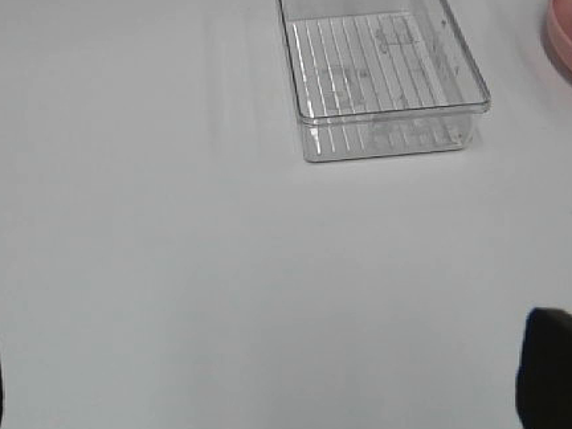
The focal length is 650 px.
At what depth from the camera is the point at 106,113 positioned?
0.512 meters

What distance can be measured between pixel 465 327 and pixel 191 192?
204mm

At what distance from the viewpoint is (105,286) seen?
0.415 metres

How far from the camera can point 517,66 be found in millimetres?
548

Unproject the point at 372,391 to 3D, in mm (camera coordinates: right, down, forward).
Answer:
(48, 99, 375)

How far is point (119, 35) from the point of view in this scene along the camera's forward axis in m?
0.573

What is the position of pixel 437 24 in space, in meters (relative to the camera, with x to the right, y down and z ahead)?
(0.122, -0.154, 0.529)

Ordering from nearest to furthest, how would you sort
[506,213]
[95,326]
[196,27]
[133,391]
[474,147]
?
[133,391] < [95,326] < [506,213] < [474,147] < [196,27]

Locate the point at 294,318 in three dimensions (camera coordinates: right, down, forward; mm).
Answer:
(5, 63, 403)

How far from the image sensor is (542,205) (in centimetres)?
45.9

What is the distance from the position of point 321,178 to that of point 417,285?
10.6 centimetres

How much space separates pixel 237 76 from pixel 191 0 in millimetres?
118

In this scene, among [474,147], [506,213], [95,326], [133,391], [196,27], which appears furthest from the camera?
[196,27]

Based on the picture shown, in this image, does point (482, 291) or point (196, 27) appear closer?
point (482, 291)

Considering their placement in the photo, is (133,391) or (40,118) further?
(40,118)

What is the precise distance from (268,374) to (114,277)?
4.68 inches

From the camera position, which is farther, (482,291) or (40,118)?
(40,118)

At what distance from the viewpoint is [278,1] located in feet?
1.827

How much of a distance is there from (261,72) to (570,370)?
46.5cm

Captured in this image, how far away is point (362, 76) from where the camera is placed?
1.774 feet

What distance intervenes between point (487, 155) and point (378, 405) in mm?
213

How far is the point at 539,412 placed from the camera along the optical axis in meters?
0.118

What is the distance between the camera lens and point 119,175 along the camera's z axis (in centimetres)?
47.3
